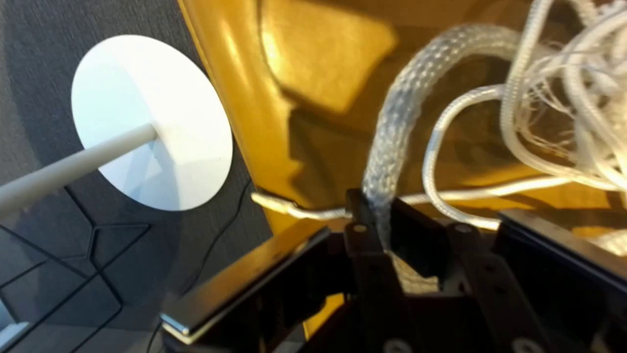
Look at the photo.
**Question:** The mustard chair at [234, 102] — depth?
**Answer:** ~0.237 m

**Question:** In three-dimensional space, how far apart are the mustard chair at [234, 102] and the spot at pixel [234, 227]?
**Answer:** ~1.075 m

**Question:** What is the depth value of the spot at pixel [407, 113]?
**Answer:** ~0.148 m

**Question:** Find the distance between the spot at pixel [179, 262] and the spot at pixel [192, 119].
**Answer:** ~0.613 m

**Question:** What is the distance between the camera and the spot at pixel [85, 103]?
**Answer:** ~1.181 m

**Question:** How far into the scene is the spot at pixel [179, 262], counting from the camera?
**Answer:** ~1.416 m

